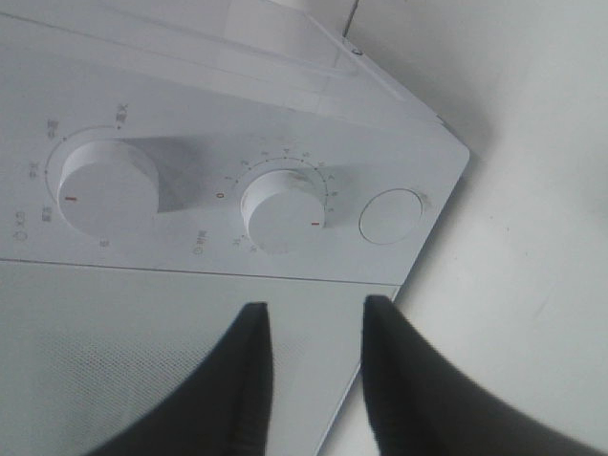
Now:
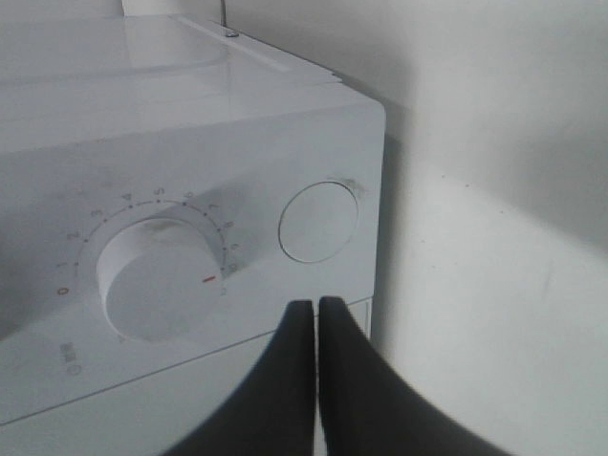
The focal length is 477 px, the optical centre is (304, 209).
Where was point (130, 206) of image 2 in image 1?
[285, 157]
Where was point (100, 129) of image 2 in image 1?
[289, 101]
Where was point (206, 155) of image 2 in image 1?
[344, 142]
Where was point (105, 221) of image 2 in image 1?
[266, 161]
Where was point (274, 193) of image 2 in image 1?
[373, 184]
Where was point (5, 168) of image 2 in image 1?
[230, 105]
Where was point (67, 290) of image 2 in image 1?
[223, 195]
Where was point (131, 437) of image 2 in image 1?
[203, 314]
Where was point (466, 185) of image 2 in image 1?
[506, 229]
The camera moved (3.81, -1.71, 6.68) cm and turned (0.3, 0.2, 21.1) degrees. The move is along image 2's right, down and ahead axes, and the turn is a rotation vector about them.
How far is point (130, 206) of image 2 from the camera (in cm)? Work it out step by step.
Same point in image 1: (285, 157)
Lens distortion: small
With the camera's turn undone = (285, 157) rotated by (-0.3, -0.2, -21.1) degrees = (266, 170)
Parallax in x = 266 - 130 = 136 px
Pixels from centre = 266 - 304 = -38 px
Depth = (focal length * move right - pixels from centre * move ahead) / parallax = (477 * 3.81 - (-38) * 6.68) / 136 = (1817.37 - (-253.84)) / 136 = 2071.21 / 136 = 15.2 cm
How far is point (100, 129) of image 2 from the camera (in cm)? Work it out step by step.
Same point in image 1: (289, 101)
Lens distortion: small
With the camera's turn undone = (289, 101) rotated by (-0.3, -0.2, -21.1) degrees = (250, 116)
Parallax in x = 250 - 100 = 150 px
Pixels from centre = 250 - 304 = -54 px
Depth = (focal length * move right - pixels from centre * move ahead) / parallax = (477 * 3.81 - (-54) * 6.68) / 150 = (1817.37 - (-360.72)) / 150 = 2178.09 / 150 = 14.5 cm
